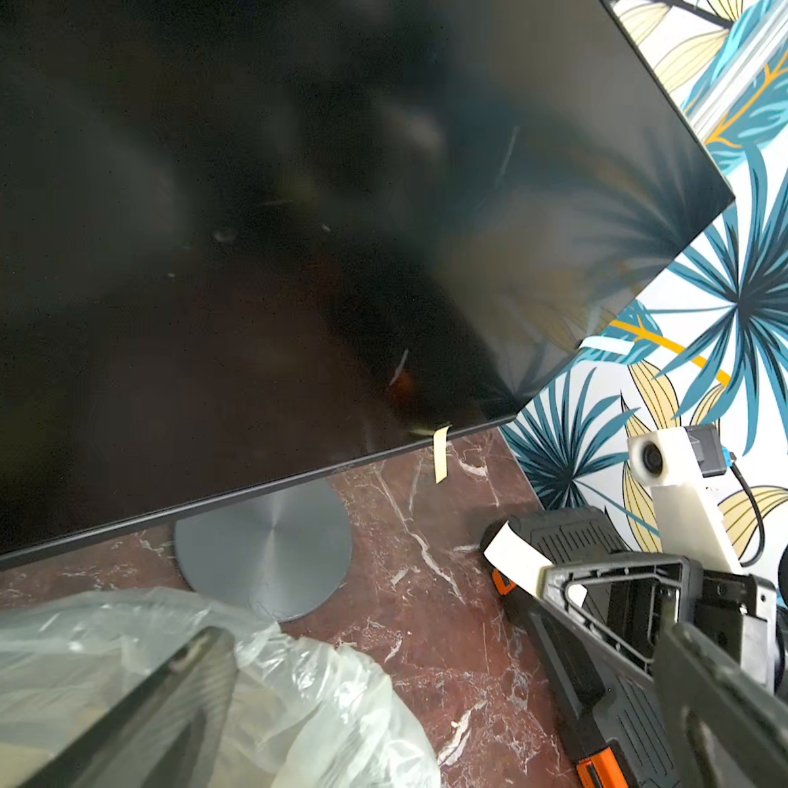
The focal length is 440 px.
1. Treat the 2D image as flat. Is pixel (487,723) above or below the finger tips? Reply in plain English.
In the 2D image, pixel (487,723) is below the finger tips.
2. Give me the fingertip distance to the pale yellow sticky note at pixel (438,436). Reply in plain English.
The Euclidean distance from the gripper fingertips to the pale yellow sticky note at pixel (438,436) is 16.1 inches.
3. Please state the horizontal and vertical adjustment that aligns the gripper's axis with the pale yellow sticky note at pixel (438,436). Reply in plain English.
To line the gripper up with the pale yellow sticky note at pixel (438,436) in its own frame, it should move 0.2 inches left and 7.2 inches down.
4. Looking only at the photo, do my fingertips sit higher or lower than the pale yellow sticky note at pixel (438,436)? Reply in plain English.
The fingertips are lower in the photo.
